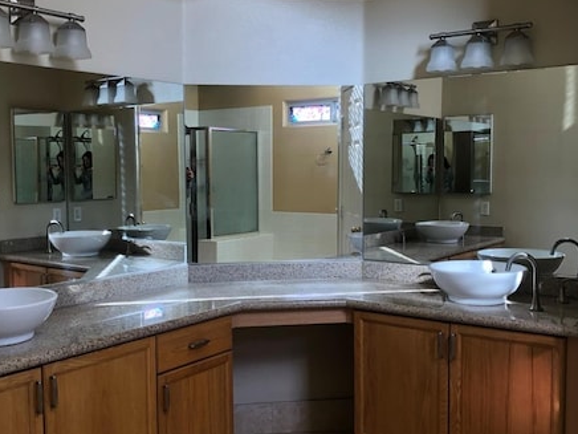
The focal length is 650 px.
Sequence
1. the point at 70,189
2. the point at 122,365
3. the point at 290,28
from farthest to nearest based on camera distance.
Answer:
the point at 290,28 → the point at 70,189 → the point at 122,365

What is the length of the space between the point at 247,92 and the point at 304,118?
0.34m

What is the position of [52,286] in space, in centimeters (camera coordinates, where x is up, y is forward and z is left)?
(-30, 282, 104)

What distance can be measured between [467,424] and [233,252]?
1.47 meters

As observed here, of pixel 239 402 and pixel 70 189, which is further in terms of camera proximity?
pixel 239 402

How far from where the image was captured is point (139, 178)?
3.24 metres

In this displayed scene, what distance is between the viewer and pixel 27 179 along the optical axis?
2.74m

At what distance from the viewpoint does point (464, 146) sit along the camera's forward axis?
3.25 meters

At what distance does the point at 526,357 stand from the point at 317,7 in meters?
2.05

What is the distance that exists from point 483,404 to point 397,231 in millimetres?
1063

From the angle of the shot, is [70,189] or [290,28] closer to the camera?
[70,189]

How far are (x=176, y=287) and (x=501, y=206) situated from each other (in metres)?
1.68

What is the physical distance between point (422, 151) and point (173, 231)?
4.48 feet

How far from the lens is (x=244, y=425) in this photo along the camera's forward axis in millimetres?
3617

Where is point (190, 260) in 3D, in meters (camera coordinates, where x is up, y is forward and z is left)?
(-0.24, 3.48, 0.53)

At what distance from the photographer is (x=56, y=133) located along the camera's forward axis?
2.86m

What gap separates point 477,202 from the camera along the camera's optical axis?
3.22 metres

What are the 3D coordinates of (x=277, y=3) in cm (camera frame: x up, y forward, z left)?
(112, 344, 6)

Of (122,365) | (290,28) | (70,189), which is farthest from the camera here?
(290,28)

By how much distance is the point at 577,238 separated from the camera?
294 cm

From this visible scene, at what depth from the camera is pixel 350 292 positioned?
10.3 feet

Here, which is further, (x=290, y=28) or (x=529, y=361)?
(x=290, y=28)

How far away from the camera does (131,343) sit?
8.06 feet
